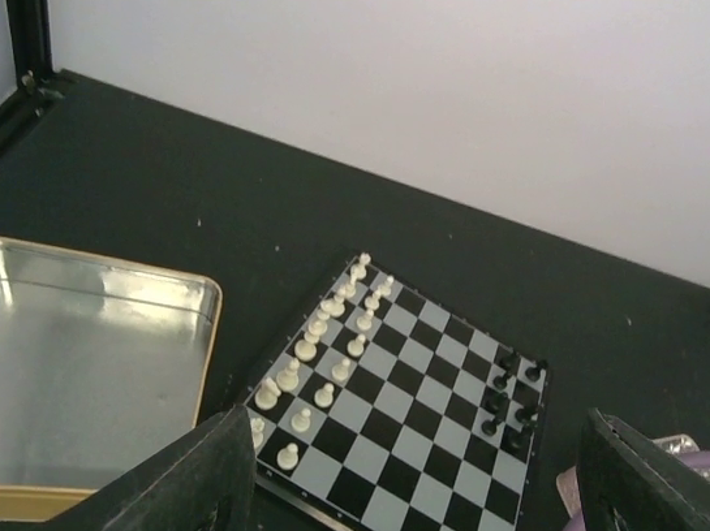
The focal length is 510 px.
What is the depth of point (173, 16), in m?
0.594
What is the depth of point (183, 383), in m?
0.420
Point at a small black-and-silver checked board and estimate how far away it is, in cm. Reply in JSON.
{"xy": [400, 470], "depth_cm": 43.6}
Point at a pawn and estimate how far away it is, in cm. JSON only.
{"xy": [287, 457], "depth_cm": 39.9}
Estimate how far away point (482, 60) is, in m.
0.639
